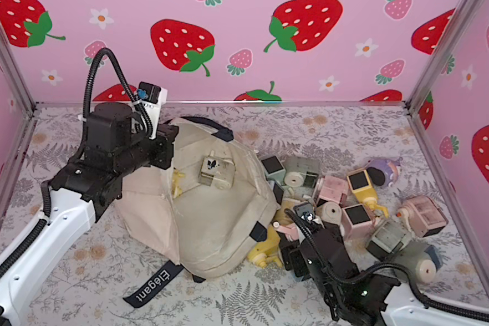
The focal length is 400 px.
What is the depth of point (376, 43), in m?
1.119
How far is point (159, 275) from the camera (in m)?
0.900
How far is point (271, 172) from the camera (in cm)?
98.9
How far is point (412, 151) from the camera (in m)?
1.127
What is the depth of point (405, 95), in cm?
126.4
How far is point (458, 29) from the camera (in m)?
1.036
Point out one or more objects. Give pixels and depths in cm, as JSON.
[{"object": "grey green pencil sharpener", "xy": [302, 174], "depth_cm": 100.6}, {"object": "purple pencil sharpener", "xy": [383, 171], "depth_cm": 100.0}, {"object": "pale green pencil sharpener", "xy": [392, 233], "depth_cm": 90.7}, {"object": "cream canvas tote bag", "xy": [201, 205], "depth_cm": 103.6}, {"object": "mint green pencil sharpener", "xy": [274, 168], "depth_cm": 99.5}, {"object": "white panda pencil sharpener", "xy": [215, 172], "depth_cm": 101.3}]
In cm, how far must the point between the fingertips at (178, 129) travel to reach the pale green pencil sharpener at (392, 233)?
53.7
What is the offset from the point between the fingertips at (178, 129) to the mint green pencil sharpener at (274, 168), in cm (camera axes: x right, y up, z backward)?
22.4, -9.0, -20.1
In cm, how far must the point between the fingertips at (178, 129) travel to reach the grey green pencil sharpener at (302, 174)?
37.9
